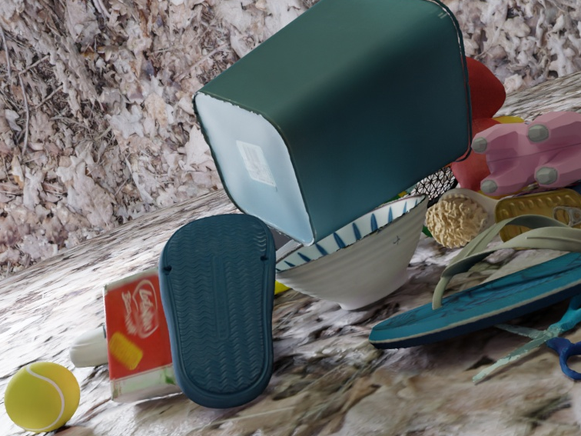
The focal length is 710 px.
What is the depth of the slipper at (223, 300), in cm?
61.6
